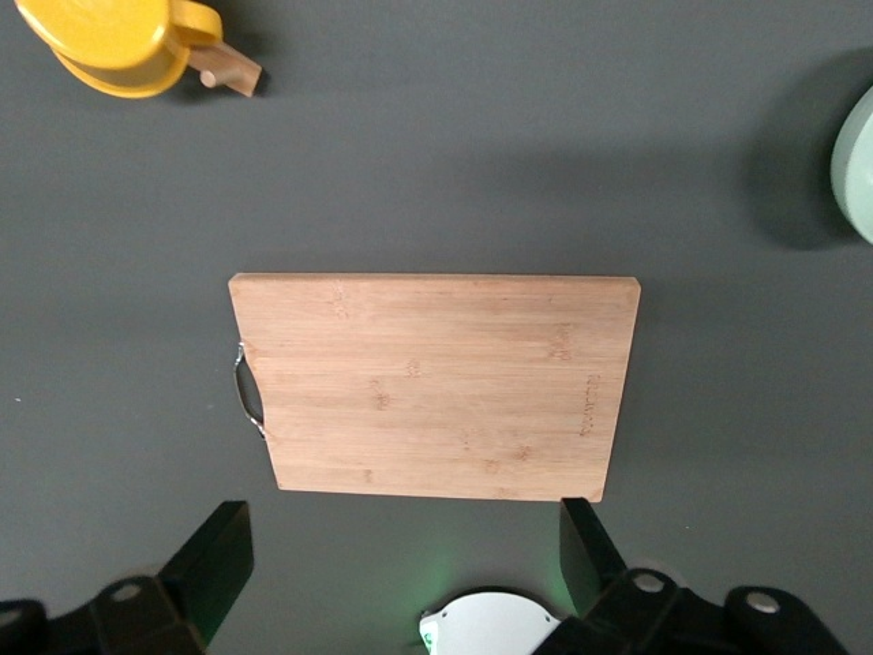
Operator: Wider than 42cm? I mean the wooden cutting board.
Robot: No.
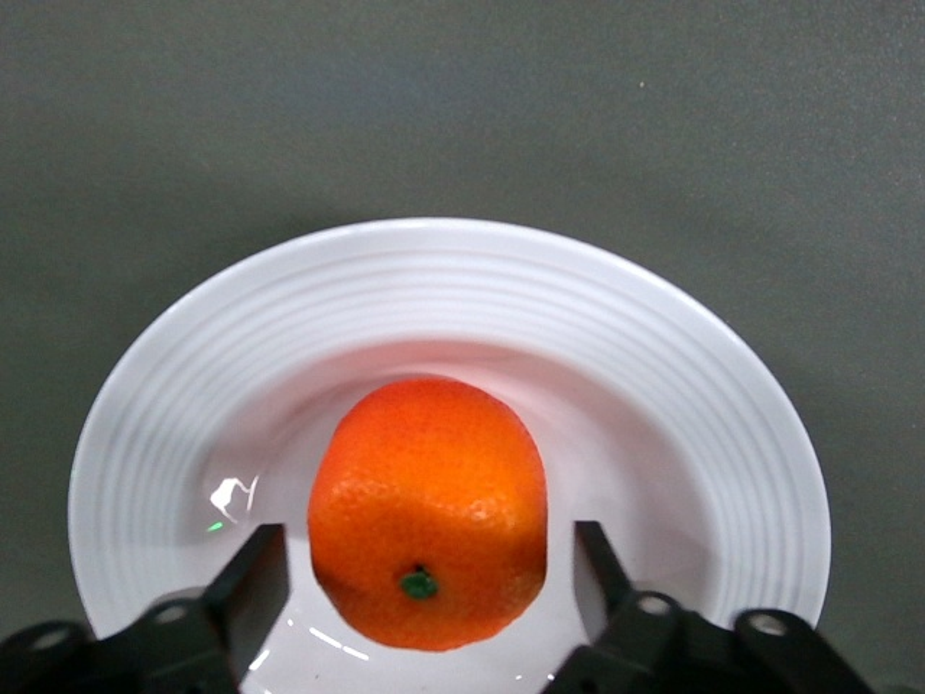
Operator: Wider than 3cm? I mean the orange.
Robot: Yes.
